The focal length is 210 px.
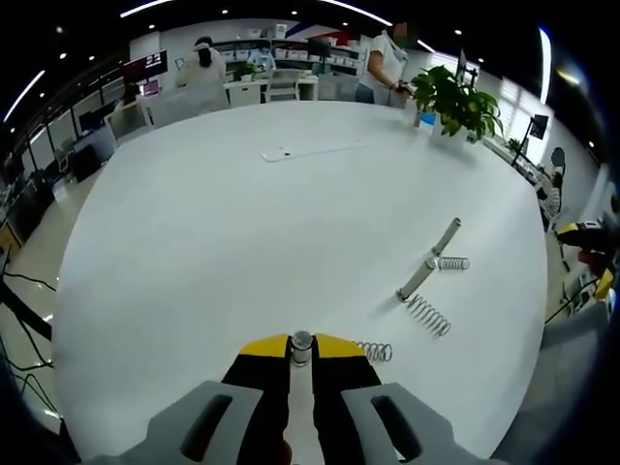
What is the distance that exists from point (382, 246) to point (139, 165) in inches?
22.38

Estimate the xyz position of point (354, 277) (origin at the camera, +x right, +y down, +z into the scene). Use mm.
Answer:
(50, 36, 202)

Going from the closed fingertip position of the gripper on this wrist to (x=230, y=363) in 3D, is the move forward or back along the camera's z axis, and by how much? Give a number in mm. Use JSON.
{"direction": "forward", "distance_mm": 22}

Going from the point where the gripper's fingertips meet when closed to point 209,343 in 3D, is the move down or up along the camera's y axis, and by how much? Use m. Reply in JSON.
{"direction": "down", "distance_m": 0.028}

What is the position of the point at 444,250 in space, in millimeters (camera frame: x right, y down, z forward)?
(192, 12, 236)

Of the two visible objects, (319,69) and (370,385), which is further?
(319,69)

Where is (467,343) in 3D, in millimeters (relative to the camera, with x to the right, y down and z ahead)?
(175, 109, 148)

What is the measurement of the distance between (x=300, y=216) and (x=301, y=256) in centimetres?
6.3

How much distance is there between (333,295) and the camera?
18.8 centimetres

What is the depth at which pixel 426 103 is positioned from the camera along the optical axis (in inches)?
21.82

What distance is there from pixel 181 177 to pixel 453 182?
1.953ft

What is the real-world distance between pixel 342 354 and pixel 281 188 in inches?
10.10

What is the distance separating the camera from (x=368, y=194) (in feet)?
0.999

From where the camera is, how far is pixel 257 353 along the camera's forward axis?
0.273 feet

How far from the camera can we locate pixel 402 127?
68.7cm

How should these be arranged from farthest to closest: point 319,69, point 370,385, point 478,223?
point 319,69 > point 478,223 > point 370,385

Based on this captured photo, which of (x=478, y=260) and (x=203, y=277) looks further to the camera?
(x=478, y=260)

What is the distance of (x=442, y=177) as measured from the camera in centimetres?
39.3

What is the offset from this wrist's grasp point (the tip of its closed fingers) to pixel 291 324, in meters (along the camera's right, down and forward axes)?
(-0.015, 0.012, 0.051)

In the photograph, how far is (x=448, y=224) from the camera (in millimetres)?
275

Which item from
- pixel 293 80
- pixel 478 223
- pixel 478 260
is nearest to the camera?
pixel 478 260

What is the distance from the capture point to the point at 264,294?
18.4 centimetres

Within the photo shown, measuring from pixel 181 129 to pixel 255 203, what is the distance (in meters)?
0.570

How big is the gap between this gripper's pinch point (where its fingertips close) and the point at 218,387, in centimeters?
7.0

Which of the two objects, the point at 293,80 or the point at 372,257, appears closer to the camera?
the point at 372,257

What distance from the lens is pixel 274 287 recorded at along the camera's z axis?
0.190 m

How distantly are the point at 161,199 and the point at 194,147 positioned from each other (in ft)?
0.705
